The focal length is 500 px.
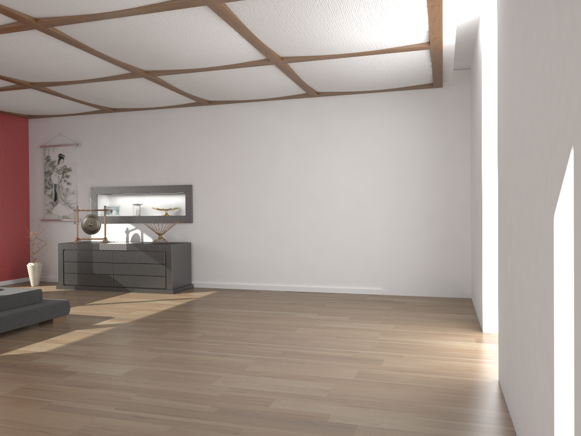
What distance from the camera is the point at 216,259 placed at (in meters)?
6.62

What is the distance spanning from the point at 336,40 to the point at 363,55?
59 cm

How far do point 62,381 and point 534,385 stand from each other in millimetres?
2521

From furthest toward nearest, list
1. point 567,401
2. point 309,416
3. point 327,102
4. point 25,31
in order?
point 327,102, point 25,31, point 309,416, point 567,401

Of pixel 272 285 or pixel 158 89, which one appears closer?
pixel 158 89

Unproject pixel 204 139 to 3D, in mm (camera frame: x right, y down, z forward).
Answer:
(-1137, -1040, 6656)

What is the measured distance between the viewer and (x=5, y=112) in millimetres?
6729

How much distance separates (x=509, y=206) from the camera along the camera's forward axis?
2400 millimetres

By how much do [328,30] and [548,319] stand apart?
9.19 ft

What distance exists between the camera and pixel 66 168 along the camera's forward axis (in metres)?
7.28

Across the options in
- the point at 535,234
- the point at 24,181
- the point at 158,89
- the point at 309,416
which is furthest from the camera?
the point at 24,181

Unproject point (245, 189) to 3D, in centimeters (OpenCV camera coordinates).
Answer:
(-58, -36, 649)

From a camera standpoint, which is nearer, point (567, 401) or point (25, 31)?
point (567, 401)

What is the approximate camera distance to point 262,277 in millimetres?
6441

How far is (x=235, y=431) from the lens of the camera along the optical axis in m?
2.26

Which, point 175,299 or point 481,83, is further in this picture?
point 175,299

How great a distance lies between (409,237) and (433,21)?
2.82m

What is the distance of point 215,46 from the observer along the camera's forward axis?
13.4 ft

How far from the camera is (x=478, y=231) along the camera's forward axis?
451 centimetres

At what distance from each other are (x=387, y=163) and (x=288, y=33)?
8.46 feet

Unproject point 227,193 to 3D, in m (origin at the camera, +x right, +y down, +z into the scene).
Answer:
(-0.82, -0.32, 6.57)

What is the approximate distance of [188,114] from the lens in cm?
672

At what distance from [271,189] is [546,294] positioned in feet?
16.3
